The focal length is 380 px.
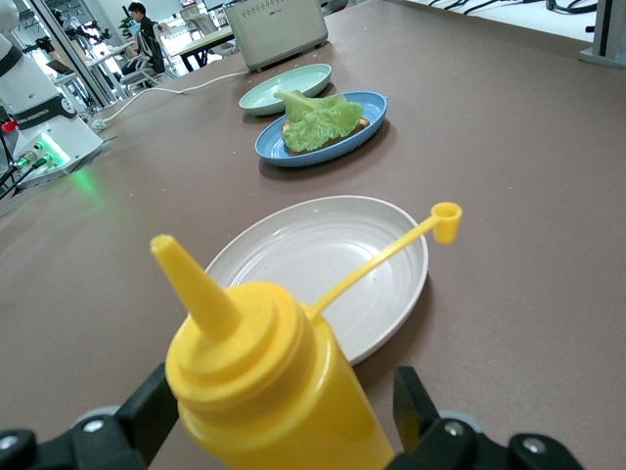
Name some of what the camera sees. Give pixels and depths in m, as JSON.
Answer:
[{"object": "bottle", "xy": [274, 382], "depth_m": 0.085}]

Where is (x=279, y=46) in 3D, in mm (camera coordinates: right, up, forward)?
(-102, 536, 1062)

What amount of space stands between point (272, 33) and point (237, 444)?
1.14 metres

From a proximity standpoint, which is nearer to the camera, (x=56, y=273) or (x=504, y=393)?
(x=504, y=393)

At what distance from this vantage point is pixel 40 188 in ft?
2.81

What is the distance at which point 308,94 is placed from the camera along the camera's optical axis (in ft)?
2.33

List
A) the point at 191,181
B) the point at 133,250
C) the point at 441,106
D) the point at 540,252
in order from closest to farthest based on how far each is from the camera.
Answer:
1. the point at 540,252
2. the point at 133,250
3. the point at 441,106
4. the point at 191,181

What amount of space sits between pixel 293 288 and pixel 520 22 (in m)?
0.69

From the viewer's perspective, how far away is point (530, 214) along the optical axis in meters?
0.31

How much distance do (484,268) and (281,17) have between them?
99.5 centimetres

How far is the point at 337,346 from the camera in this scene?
0.10 m

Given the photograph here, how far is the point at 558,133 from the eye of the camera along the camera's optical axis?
0.38 meters

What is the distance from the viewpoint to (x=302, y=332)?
93 millimetres

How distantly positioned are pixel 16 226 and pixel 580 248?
2.851 feet

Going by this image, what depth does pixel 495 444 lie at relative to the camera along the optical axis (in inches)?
4.16

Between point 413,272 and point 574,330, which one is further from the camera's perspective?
point 413,272

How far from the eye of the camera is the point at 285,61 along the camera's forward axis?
1082mm

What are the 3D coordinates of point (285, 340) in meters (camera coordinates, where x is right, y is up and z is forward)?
(-0.007, -0.024, 0.090)
